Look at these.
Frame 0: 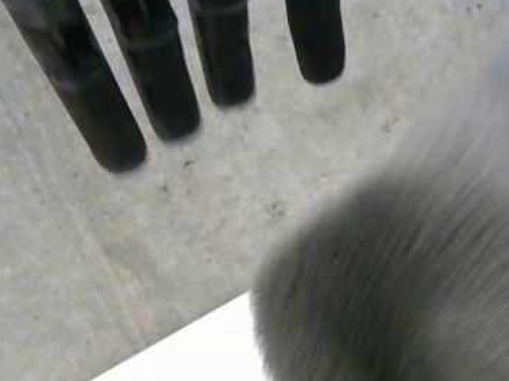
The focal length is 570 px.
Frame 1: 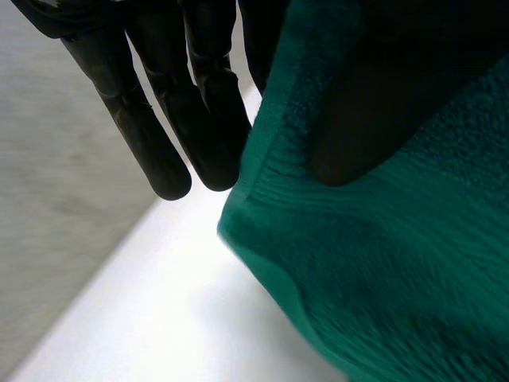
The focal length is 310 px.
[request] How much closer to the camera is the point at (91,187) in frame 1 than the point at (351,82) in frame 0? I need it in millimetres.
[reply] 225mm
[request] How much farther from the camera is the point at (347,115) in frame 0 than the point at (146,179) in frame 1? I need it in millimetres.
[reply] 160mm
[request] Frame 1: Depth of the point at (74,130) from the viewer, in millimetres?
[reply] 522mm
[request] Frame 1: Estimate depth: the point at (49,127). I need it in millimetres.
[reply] 499mm
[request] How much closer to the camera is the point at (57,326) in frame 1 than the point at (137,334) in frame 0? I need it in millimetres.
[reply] 162mm
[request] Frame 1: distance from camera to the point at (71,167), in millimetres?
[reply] 512mm
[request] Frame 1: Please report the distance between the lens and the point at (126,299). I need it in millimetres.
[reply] 371mm
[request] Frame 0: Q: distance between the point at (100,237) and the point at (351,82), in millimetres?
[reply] 373mm
